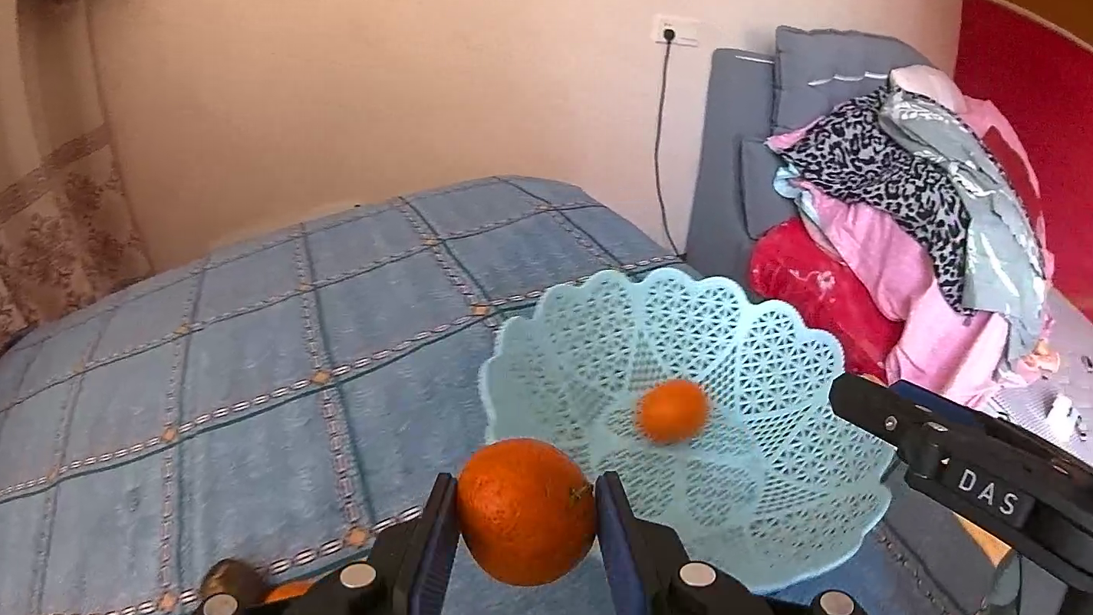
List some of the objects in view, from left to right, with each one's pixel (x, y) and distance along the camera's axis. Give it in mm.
1. dark brown round fruit: [238, 579], 179 mm
2. white wall socket: [686, 30], 1102 mm
3. light blue plastic basket: [777, 491], 224 mm
4. leopard print cloth: [847, 155], 1064 mm

